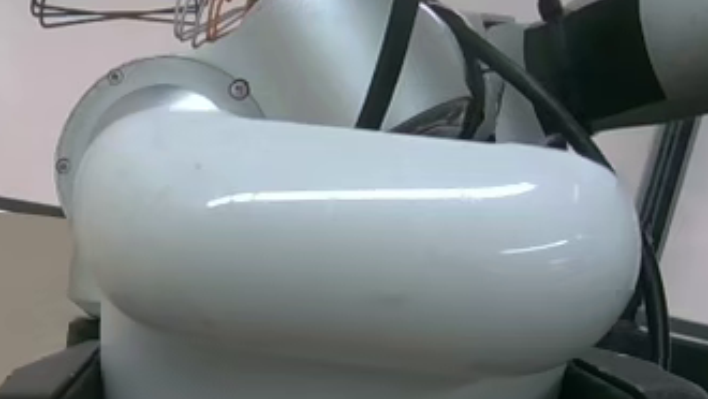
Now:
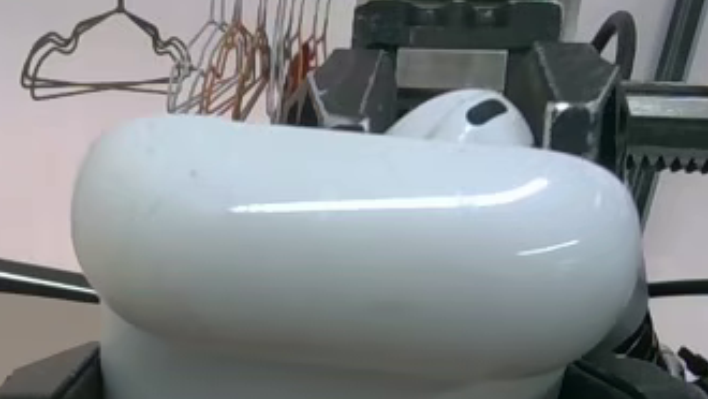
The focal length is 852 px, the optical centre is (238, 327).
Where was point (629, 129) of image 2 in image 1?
moved
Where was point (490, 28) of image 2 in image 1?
moved
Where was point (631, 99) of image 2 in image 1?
moved
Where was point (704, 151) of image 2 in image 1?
moved
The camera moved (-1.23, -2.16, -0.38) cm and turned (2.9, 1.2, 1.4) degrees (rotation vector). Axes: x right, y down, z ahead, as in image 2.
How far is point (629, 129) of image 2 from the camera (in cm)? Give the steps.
Same point in image 1: it moved, so can't triangulate
Depth ≈ 13.6 cm
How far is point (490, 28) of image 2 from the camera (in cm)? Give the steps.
Same point in image 1: it moved, so can't triangulate
Depth ≈ 15.6 cm
